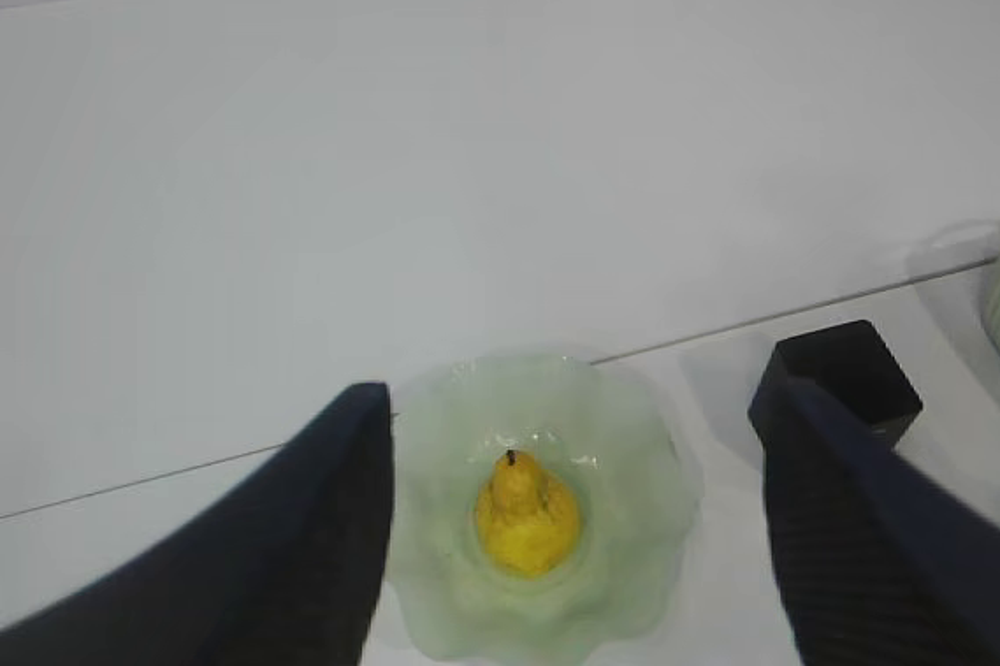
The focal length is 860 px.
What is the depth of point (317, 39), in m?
0.947
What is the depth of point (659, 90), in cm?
91.5
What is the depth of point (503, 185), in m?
0.822
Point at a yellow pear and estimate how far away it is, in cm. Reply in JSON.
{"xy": [529, 521], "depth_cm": 55.6}
